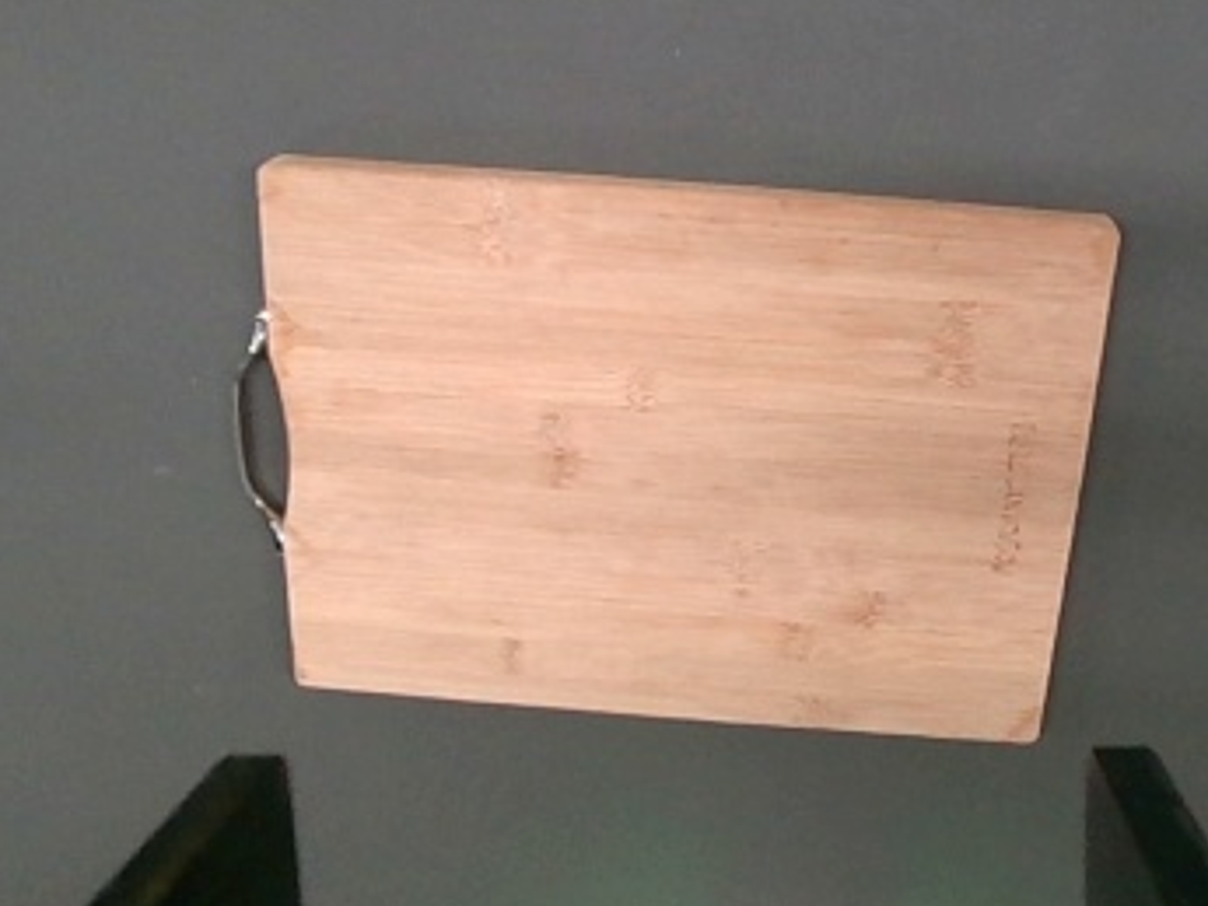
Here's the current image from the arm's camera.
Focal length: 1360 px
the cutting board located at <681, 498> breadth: 32.8cm
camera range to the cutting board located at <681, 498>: 56.1cm
